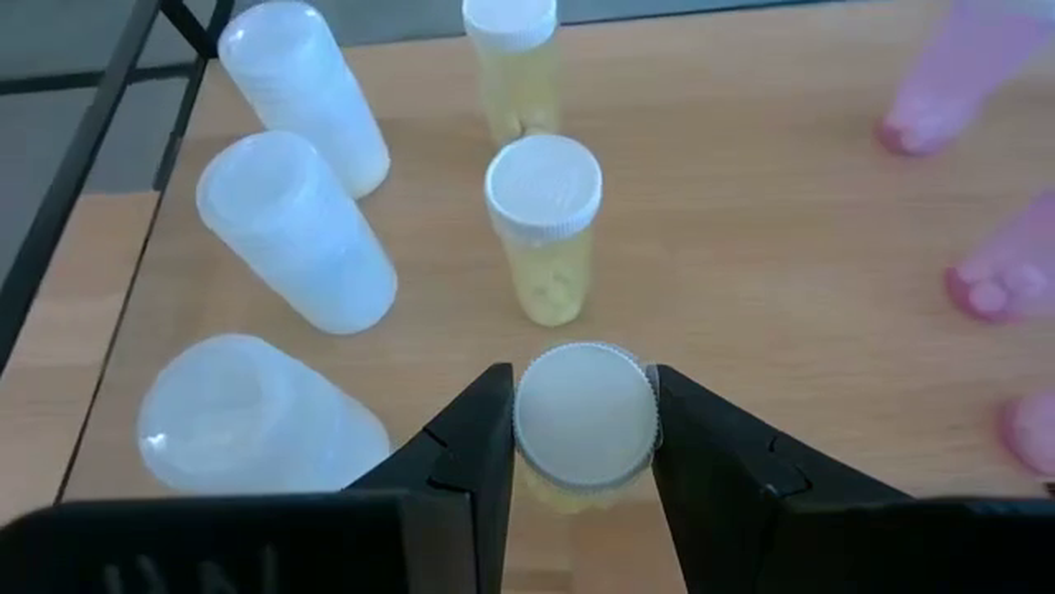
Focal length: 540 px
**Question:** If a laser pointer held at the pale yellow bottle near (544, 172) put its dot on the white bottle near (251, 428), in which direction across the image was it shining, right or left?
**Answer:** Left

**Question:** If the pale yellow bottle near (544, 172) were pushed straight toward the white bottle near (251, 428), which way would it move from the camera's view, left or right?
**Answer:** Left

